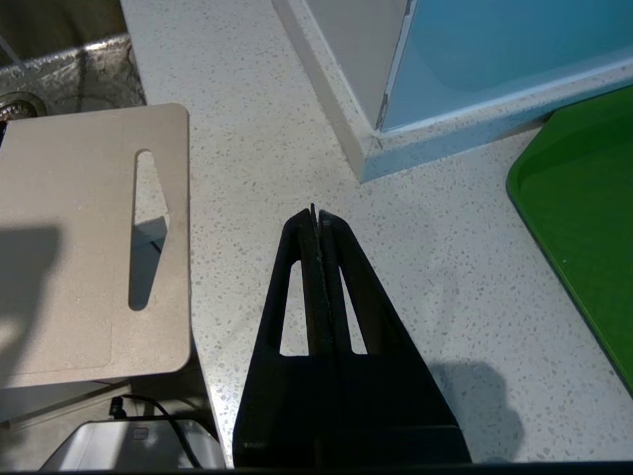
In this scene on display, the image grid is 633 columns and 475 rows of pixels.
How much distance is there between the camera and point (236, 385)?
30.4 cm

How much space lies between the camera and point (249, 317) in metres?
0.325

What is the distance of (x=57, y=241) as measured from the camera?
1.102 ft

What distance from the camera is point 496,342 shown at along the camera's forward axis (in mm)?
330

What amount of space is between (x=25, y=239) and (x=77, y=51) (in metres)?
0.524

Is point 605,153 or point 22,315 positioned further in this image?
point 605,153

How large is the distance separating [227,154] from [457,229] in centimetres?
20.8

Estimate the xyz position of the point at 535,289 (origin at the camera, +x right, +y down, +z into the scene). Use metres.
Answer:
(0.169, 0.041, 0.348)

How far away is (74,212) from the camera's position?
13.65 inches

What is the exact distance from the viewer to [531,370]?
0.323 metres

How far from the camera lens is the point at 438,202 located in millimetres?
374

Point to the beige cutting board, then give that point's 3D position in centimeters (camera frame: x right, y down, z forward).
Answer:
(18, 263), at (-24.2, 2.1, 32.6)

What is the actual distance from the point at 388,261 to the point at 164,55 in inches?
11.96

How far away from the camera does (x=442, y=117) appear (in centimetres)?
36.5

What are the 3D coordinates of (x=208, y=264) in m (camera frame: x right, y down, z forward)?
(-0.087, 0.022, 0.341)

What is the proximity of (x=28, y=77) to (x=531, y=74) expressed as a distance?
0.744m

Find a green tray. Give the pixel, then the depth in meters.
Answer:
(610,218), 0.378 meters

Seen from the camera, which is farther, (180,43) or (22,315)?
(180,43)

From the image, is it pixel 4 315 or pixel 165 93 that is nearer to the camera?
pixel 4 315
